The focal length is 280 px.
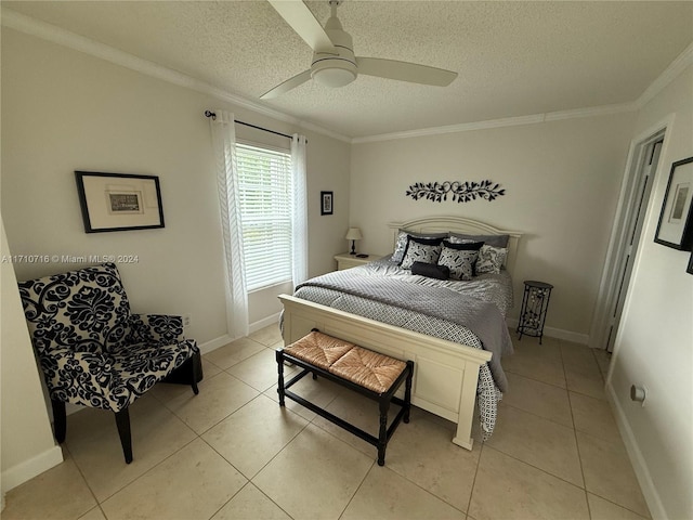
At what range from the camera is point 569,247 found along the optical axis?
3.02 meters

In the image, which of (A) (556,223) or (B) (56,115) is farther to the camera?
(A) (556,223)

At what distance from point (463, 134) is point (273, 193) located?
237 centimetres

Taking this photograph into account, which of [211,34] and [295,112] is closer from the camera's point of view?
[211,34]

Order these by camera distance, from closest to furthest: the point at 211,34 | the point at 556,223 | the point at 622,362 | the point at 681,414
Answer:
1. the point at 681,414
2. the point at 211,34
3. the point at 622,362
4. the point at 556,223

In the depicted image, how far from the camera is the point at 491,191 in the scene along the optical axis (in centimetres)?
332

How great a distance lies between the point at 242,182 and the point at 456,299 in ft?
7.43

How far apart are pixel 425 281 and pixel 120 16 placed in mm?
2739

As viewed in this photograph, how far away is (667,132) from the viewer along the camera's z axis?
1887mm

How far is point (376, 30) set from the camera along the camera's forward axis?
160cm

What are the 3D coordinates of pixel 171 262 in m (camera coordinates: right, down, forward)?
(-1.49, 0.02, 2.41)

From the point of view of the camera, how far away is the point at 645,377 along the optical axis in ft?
5.51

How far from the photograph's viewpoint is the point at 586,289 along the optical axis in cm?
299

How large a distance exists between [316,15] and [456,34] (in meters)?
0.80

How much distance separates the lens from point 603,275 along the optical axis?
112 inches

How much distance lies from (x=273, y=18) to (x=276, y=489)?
99.3 inches

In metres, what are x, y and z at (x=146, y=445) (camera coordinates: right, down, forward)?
(-1.24, 1.15, 1.75)

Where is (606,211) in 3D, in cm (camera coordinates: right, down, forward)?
(259, -48, 281)

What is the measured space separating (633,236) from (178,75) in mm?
4195

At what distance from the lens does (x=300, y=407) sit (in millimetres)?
2100

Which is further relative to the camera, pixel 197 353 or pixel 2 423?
pixel 197 353

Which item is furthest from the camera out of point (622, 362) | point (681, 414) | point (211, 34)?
point (622, 362)

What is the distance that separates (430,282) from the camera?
2.65 m
